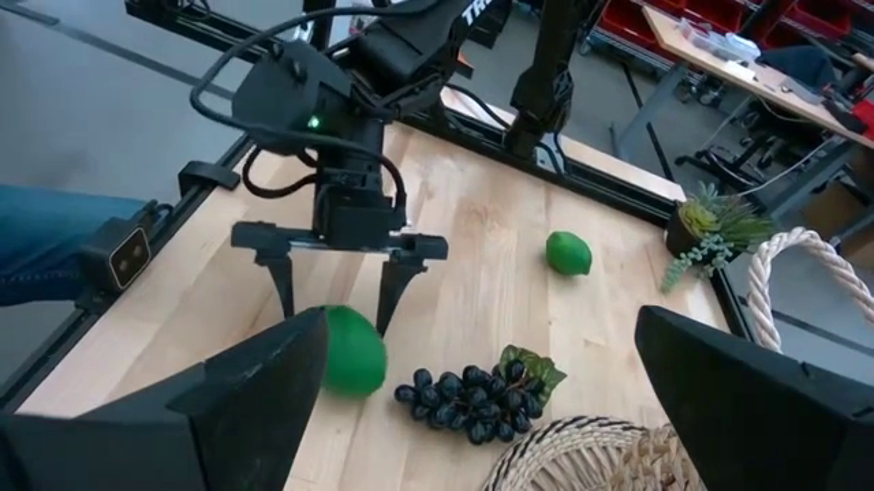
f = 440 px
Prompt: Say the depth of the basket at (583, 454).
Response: It's 42.2 cm away.

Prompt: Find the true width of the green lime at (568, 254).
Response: 5.5 cm wide.

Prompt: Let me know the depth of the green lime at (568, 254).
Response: I'd estimate 56.8 cm.

